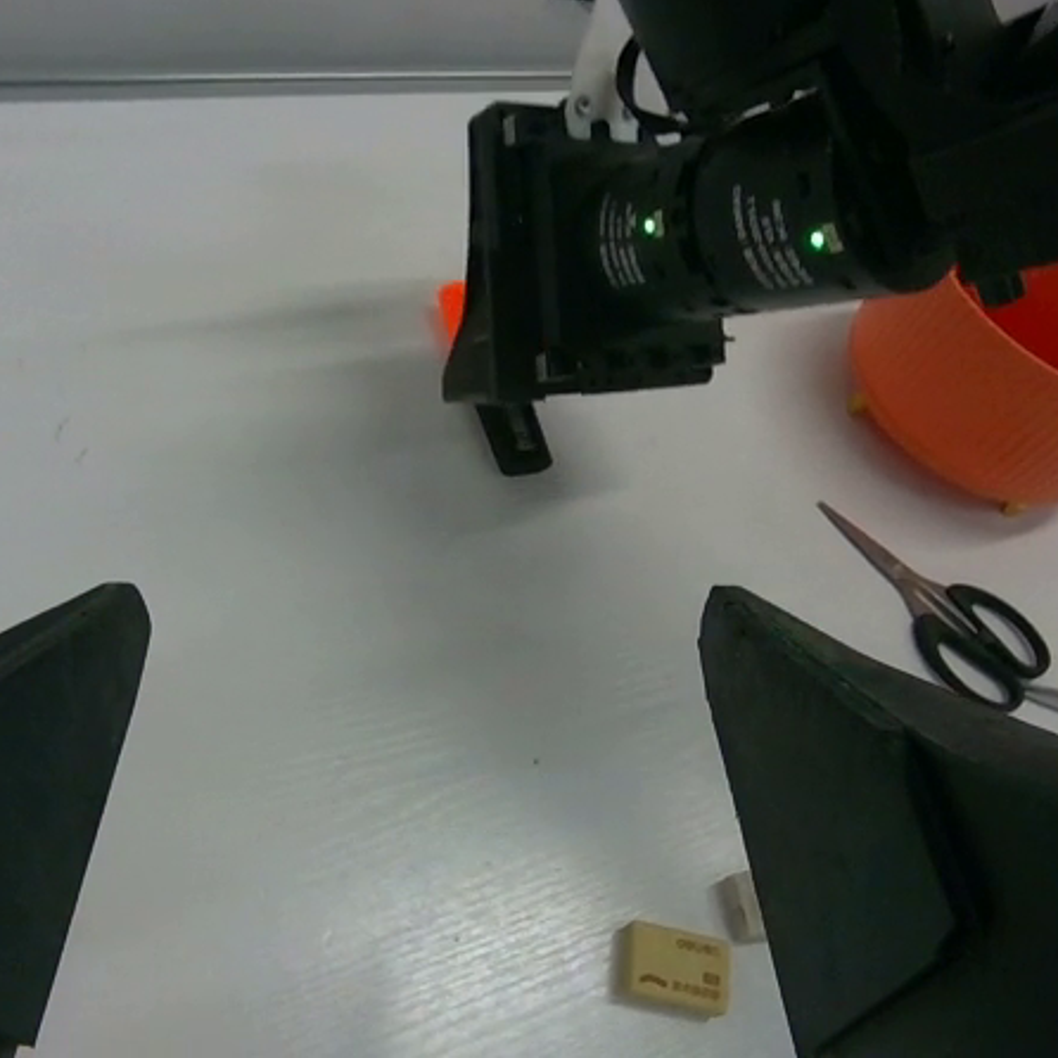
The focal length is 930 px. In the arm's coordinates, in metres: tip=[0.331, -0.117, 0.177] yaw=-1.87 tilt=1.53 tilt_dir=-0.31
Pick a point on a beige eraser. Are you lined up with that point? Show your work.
Beige eraser: pixel (672, 969)
Where the gripper would land if lowered straight down: (325, 892)
Offset right in the image ≈ 0.110 m
Offset up in the image ≈ -0.021 m
Image right, in the arm's axes = (cos(yaw), sin(yaw)) = (cos(-1.87), sin(-1.87)) = (-0.295, -0.956)
Image up, in the arm's axes = (-sin(yaw), cos(yaw)) = (0.956, -0.295)
Move = offset right * image right + offset up * image up = 0.110 * (-0.295, -0.956) + (-0.021) * (0.956, -0.295) = (-0.053, -0.099) m
Goal = tip + move = (0.331, -0.117) + (-0.053, -0.099) = (0.278, -0.216) m
Distance to move = sqrt((-0.053)^2 + (-0.099)^2) = 0.112 m
Lined up (within 0.02 m)? 0.112 >= 0.02, so no
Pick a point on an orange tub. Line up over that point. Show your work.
Orange tub: pixel (1025, 404)
Where the gripper would land if lowered straight down: (325, 892)
Offset right in the image ≈ 0.269 m
Offset up in the image ≈ 0.186 m
Image right, in the arm's axes = (cos(yaw), sin(yaw)) = (cos(-1.87), sin(-1.87)) = (-0.295, -0.956)
Image up, in the arm's axes = (-sin(yaw), cos(yaw)) = (0.956, -0.295)
Move = offset right * image right + offset up * image up = 0.269 * (-0.295, -0.956) + 0.186 * (0.956, -0.295) = (0.098, -0.312) m
Goal = tip + move = (0.331, -0.117) + (0.098, -0.312) = (0.429, -0.429) m
Distance to move = sqrt(0.098^2 + (-0.312)^2) = 0.327 m
Already lined up (within 0.02 m)? 0.327 >= 0.02, so no
